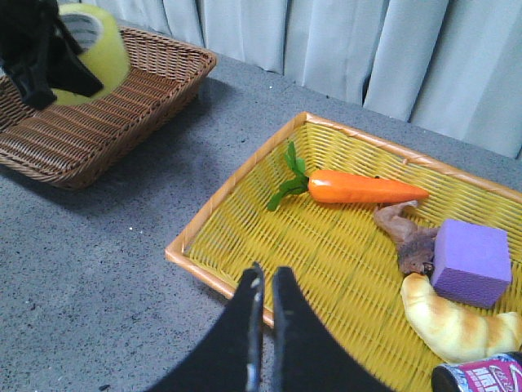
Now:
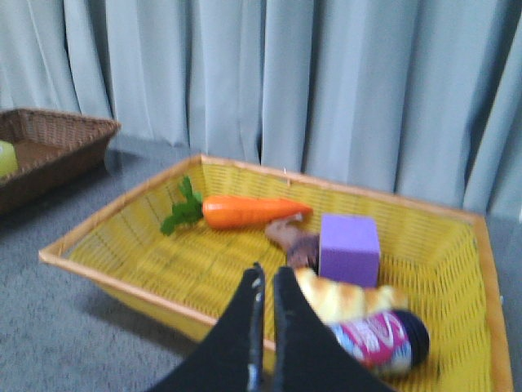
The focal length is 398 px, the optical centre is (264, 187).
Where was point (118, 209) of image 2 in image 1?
[230, 192]
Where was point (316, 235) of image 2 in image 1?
[432, 233]
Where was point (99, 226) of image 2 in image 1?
[214, 212]
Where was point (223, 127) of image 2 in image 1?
[326, 63]
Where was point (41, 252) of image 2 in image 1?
[167, 250]
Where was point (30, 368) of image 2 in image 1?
[164, 353]
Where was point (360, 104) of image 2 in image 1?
[505, 59]
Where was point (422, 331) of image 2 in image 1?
out of view
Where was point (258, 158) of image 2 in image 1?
[361, 101]
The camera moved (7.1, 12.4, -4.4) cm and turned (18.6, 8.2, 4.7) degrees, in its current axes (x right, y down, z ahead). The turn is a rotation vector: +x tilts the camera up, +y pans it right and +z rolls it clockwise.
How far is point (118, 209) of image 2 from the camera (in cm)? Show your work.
Same point in image 1: (230, 192)
Lens distortion: small
With the camera's turn undone = (230, 192) rotated by (-18.6, -8.2, -4.7) degrees = (173, 334)
Shift in y = 334 - 209 = 125 px
Pixels from centre = 334 - 187 = 147 px
Depth = (focal length × move down - pixels from centre × move ahead) / shift = (398 × 12.4 - 147 × (-4.4)) / 125 = (4935.2 - (-646.8)) / 125 = 5582 / 125 = 44.7 cm
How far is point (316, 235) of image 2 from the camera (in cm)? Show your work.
Same point in image 1: (432, 233)
Lens distortion: small
With the camera's turn undone = (432, 233) rotated by (-18.6, -8.2, -4.7) degrees = (388, 355)
Shift in y = 355 - 235 = 120 px
Pixels from centre = 355 - 187 = 168 px
Depth = (focal length × move down - pixels from centre × move ahead) / shift = (398 × 12.4 - 168 × (-4.4)) / 120 = (4935.2 - (-739.2)) / 120 = 5674.4 / 120 = 47.3 cm
